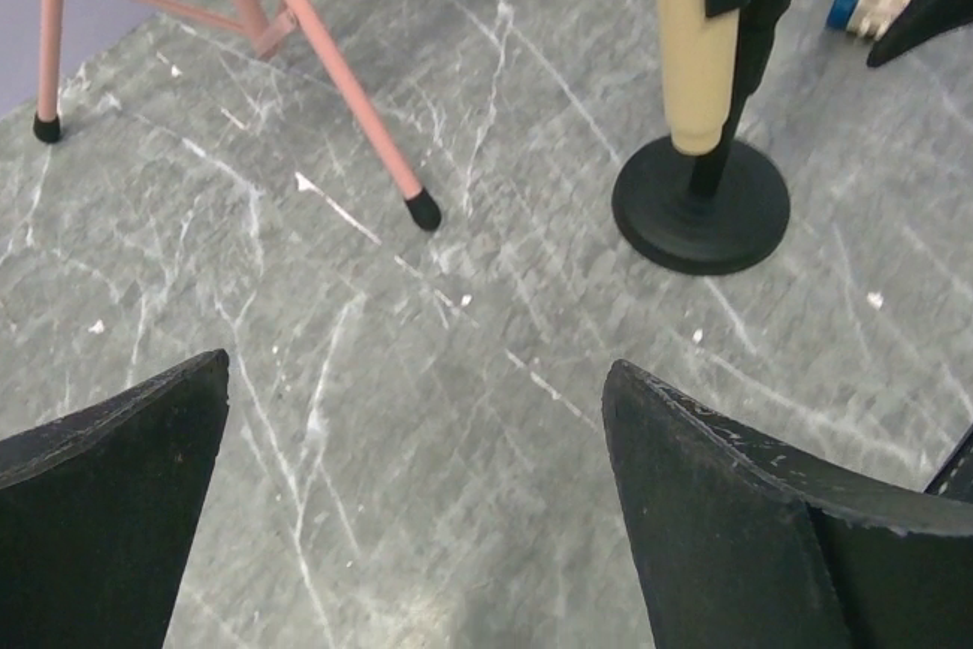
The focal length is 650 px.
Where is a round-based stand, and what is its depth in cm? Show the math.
Pixel: (704, 237)
Edge pixels: (611, 201), (789, 212)
Size in the image = √((789 − 611)² + (212 − 201)²) = 178 px
Real size ≈ 11.1 cm
Distance from the camera = focal length × real size / size in the image = 650 × 11.1 / 178 = 40.5 cm
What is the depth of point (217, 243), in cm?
47.1
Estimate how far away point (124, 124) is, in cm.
54.8
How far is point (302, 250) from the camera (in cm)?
45.7
